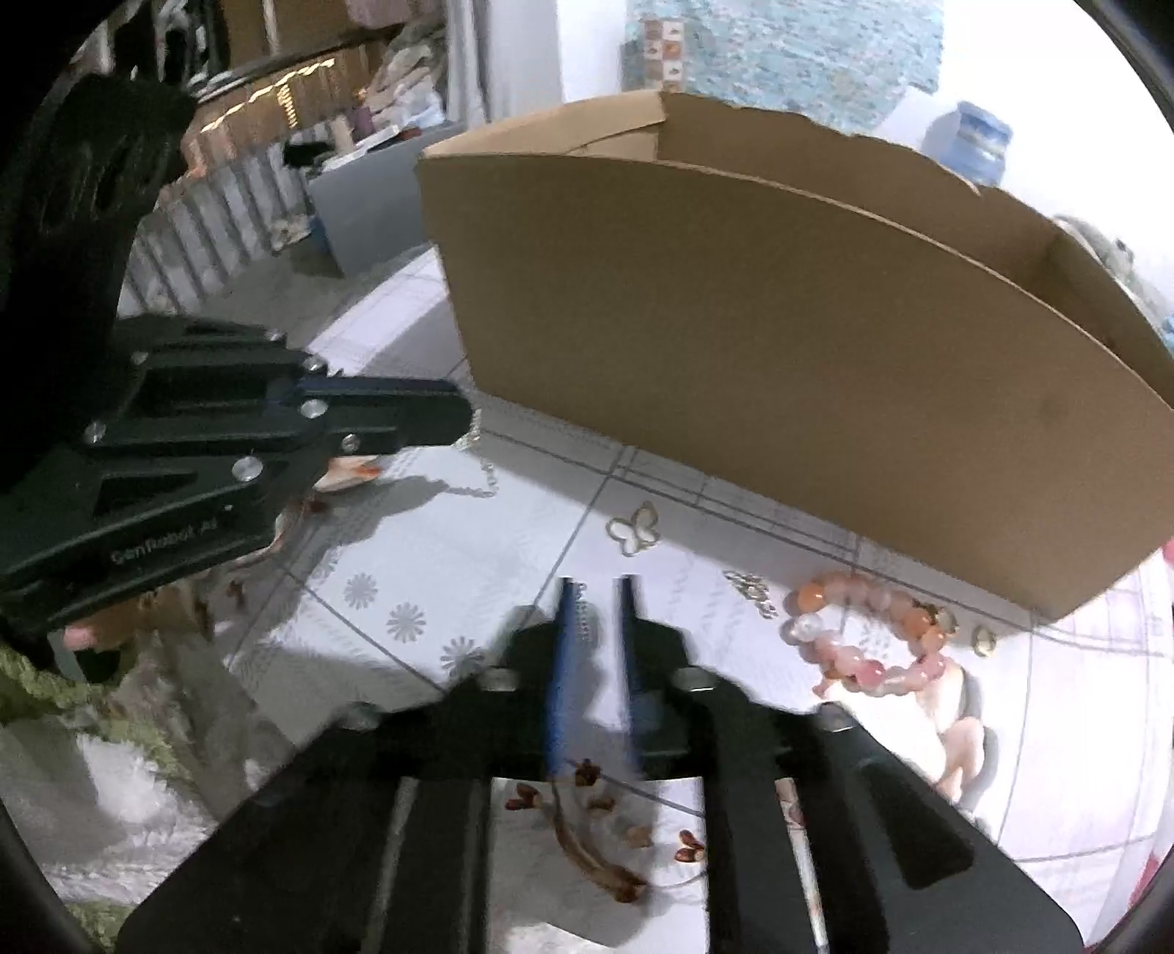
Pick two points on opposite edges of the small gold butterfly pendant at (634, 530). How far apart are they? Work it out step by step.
Physical span ~ 1.7 cm
Opposite edges: (614, 541), (658, 519)
Apparent span = sqrt((658 - 614)**2 + (541 - 519)**2) = 49 px
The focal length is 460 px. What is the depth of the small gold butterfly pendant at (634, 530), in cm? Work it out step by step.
Depth = focal length * physical span / apparent span = 460 * 1.7 / 49 = 16.0 cm
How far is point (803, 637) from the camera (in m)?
0.129
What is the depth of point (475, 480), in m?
0.175
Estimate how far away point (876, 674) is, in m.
0.118
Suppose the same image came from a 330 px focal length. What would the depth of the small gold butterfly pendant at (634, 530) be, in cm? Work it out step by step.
Depth = focal length * physical span / apparent span = 330 * 1.7 / 49 = 11.4 cm
